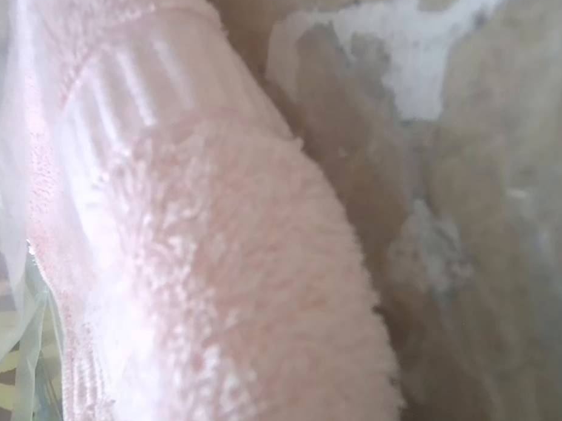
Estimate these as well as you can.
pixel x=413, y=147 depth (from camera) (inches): 2.7
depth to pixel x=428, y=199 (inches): 2.6
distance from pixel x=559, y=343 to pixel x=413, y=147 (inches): 1.2
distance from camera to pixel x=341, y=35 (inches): 3.0
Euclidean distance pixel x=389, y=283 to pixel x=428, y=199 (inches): 0.6
